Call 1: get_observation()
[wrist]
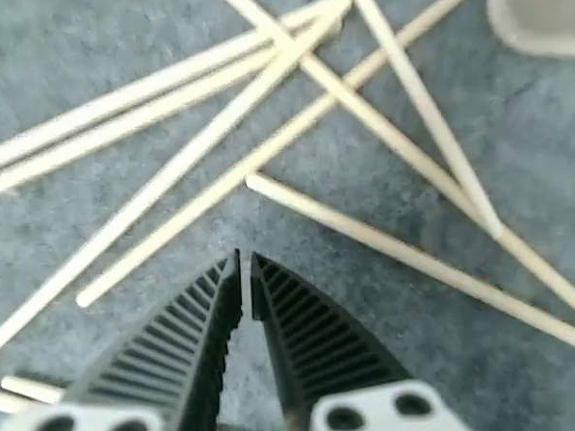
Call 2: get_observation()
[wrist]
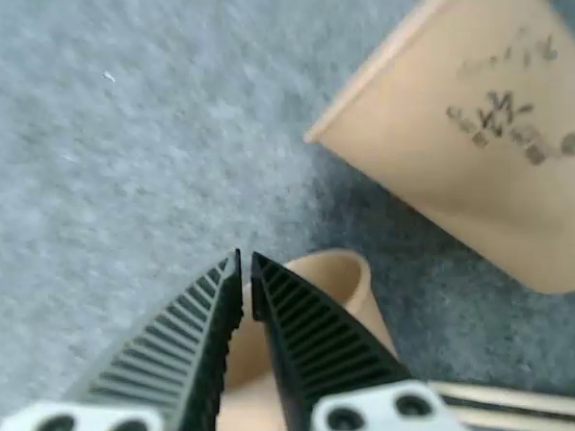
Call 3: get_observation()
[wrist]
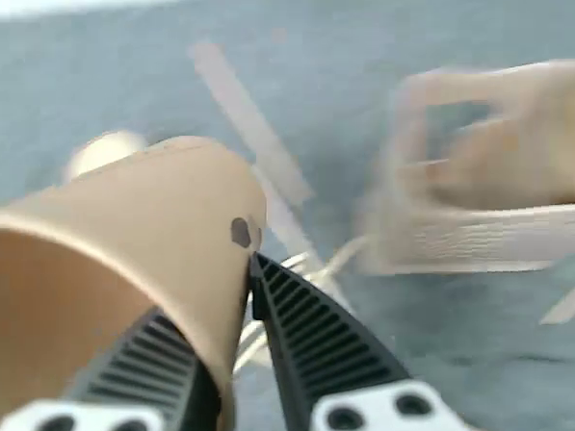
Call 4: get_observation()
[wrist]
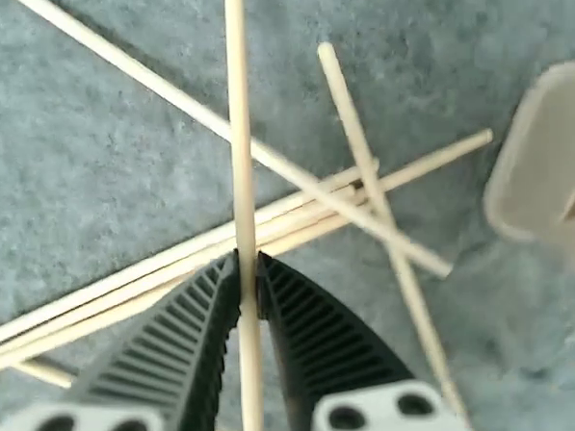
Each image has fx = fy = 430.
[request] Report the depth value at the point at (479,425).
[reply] 21.7 cm
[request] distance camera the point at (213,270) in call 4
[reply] 12.0 cm
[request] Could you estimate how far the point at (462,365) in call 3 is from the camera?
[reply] 32.5 cm
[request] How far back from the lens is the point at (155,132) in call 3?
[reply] 40.1 cm
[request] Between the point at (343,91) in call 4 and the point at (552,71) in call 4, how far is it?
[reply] 8.3 cm
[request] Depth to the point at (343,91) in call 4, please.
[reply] 16.5 cm
